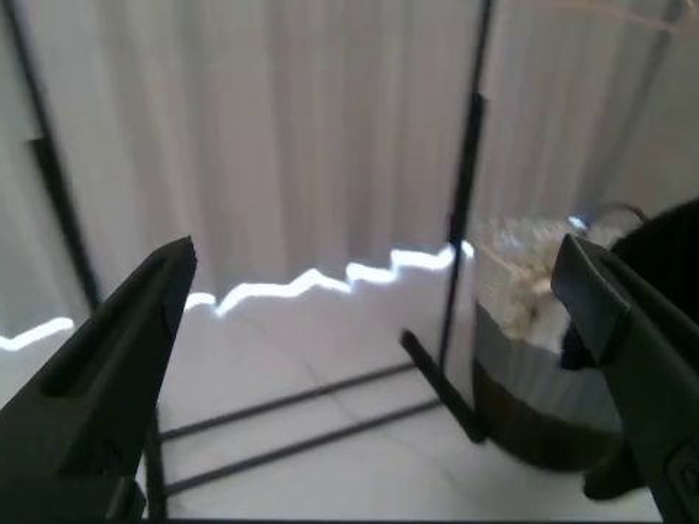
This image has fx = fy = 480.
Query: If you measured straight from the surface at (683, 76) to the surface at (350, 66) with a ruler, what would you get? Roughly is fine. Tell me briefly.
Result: Around 1.1 m, point to point.
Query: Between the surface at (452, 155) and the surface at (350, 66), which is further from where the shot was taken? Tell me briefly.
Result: Farther: the surface at (452, 155)
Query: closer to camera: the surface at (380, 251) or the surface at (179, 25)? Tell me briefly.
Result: Going with the surface at (179, 25).
